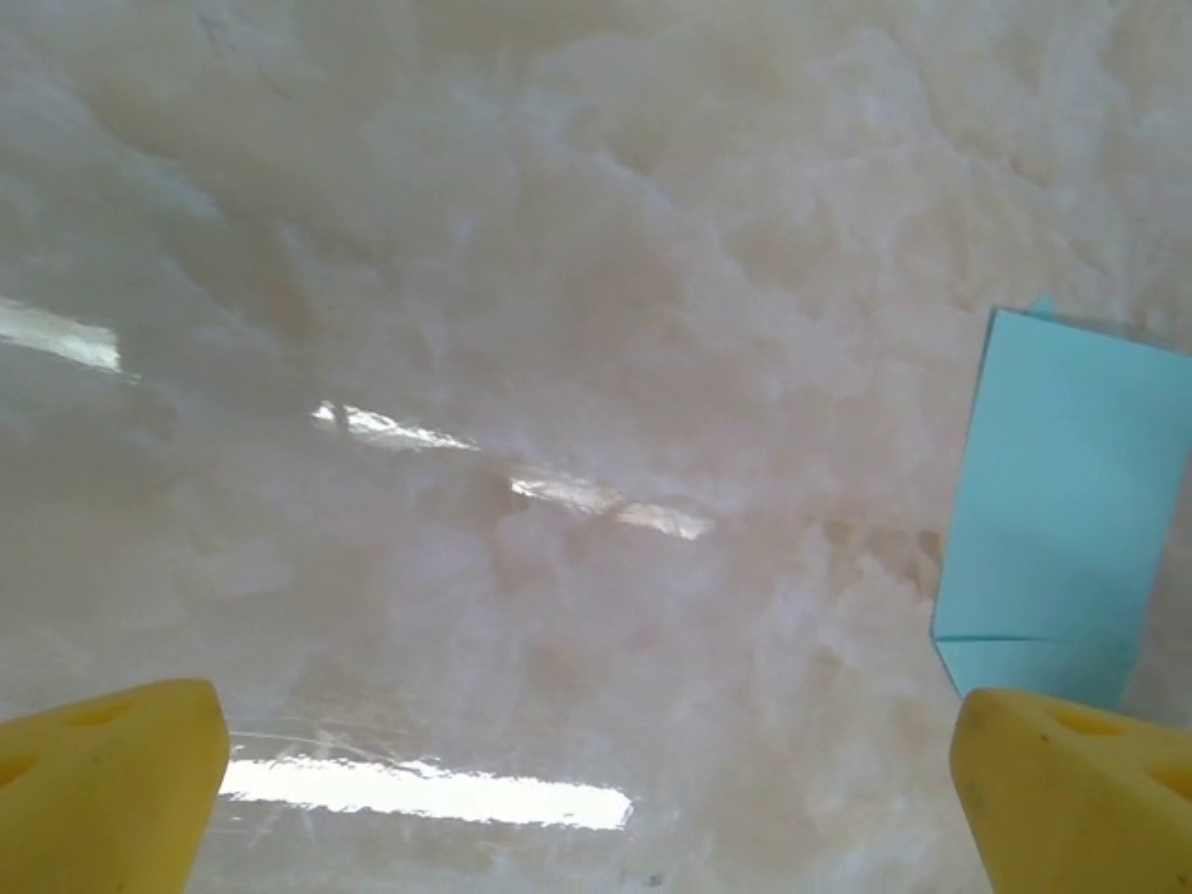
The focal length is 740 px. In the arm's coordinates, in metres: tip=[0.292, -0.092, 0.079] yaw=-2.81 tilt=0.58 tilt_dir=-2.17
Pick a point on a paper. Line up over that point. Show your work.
Paper: at (1073, 464)
Spot straight below the gripper: (438, 581)
Offset right in the picture ≈ 0.210 m
Offset up in the picture ≈ 0.013 m
Picture right, in the arm's axes = (cos(yaw), sin(yaw)) = (cos(-2.81), sin(-2.81)) = (-0.946, -0.326)
Picture up, in the arm's axes = (-sin(yaw), cos(yaw)) = (0.326, -0.946)
Move = offset right * picture right + offset up * picture up = 0.210 * (-0.946, -0.326) + 0.013 * (0.326, -0.946) = (-0.194, -0.081) m
Target = tip + move = (0.292, -0.092) + (-0.194, -0.081) = (0.098, -0.173) m
Distance to move = sqrt((-0.194)^2 + (-0.081)^2) = 0.210 m
Already lined up (within 0.02 m)? 0.210 >= 0.02, so no
